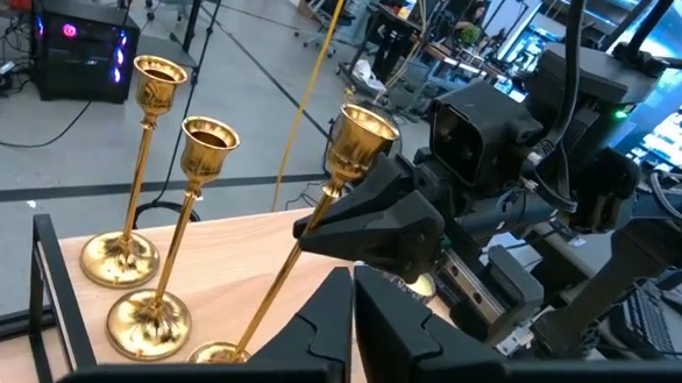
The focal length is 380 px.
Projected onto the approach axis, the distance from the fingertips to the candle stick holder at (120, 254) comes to 212 mm.
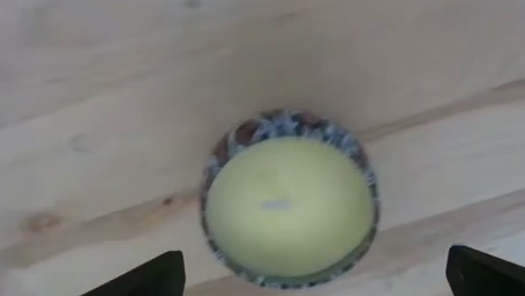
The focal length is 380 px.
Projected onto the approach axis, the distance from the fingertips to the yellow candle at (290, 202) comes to 24 mm.
